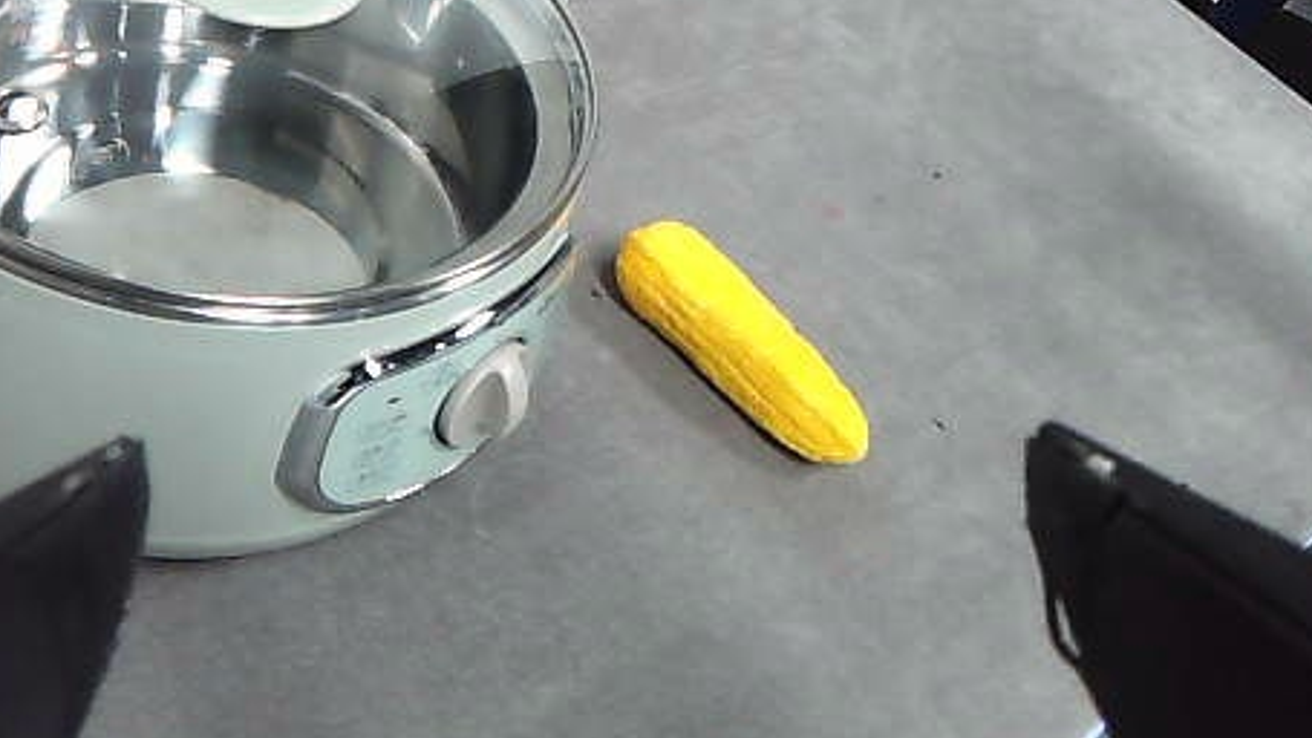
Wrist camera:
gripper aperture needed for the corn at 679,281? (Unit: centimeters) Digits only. 4.1
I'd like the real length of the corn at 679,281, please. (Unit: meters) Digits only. 0.133
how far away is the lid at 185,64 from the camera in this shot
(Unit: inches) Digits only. 19.8
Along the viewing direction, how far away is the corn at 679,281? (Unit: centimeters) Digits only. 56.0
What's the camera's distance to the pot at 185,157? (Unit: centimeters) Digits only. 52.9
